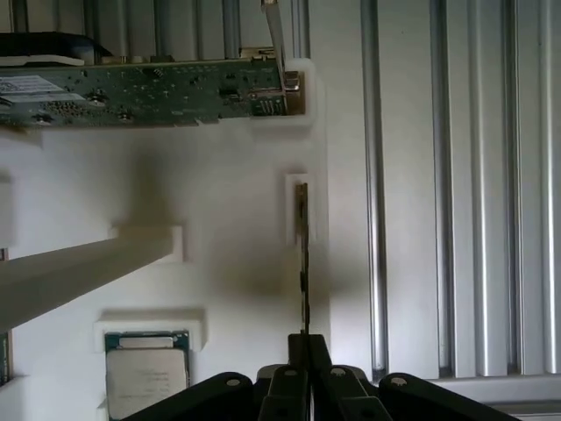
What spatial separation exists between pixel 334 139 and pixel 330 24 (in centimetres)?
6.5

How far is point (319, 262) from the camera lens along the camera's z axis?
0.638 ft

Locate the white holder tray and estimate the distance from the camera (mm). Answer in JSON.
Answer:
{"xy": [237, 254], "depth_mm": 190}

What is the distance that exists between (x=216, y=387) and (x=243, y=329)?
98mm

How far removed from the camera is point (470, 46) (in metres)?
0.194

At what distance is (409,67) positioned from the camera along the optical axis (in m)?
0.194

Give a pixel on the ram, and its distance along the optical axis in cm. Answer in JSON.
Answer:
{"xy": [302, 263], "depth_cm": 18.7}

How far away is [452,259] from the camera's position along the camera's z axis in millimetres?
199

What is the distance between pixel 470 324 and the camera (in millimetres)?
201

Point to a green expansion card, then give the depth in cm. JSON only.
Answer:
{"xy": [150, 93], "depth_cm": 13.1}

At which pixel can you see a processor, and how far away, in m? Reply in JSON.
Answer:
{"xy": [146, 370], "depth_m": 0.179}

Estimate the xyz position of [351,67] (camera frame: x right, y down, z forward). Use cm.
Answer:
(4.0, -8.3, 19.4)

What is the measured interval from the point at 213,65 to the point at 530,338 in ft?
0.741

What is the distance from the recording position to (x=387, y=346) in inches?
7.93

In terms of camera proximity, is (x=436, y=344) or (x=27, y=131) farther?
(x=436, y=344)

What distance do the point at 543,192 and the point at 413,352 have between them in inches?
4.69

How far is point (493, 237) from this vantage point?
0.199 meters

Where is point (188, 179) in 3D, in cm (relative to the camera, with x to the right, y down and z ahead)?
(-5.0, -1.9, 18.8)

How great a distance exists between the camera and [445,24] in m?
0.194
